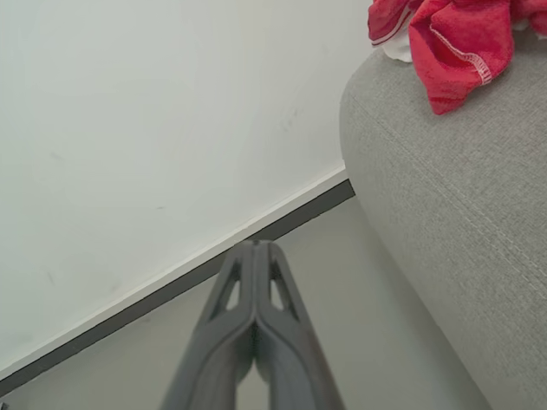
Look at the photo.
[request] Which is the closer of the two, the spot at (69, 343) or the spot at (150, 193)?
(A) the spot at (150, 193)
(B) the spot at (69, 343)
[reply] A
[request] Which is the closer of the two, the spot at (322, 68) or the spot at (51, 305)?
(A) the spot at (51, 305)
(B) the spot at (322, 68)
[reply] B
[request] Which is the closer of the two, the spot at (186, 257) or the spot at (166, 12)?
(A) the spot at (166, 12)
(B) the spot at (186, 257)
[reply] A
[request] If I'm looking through this camera, how far away is the spot at (283, 125)?
(A) 744 millimeters
(B) 1149 millimeters
[reply] A
[request] How far is the spot at (186, 257) to the spot at (166, 12)?
(A) 1444 millimeters
(B) 807 millimeters
(C) 252 millimeters
(D) 451 millimeters
[reply] D
[request] I'm wondering how far the spot at (322, 68) is from the spot at (69, 343).
(A) 1397 millimeters
(B) 786 millimeters
(C) 443 millimeters
(D) 2483 millimeters
[reply] B
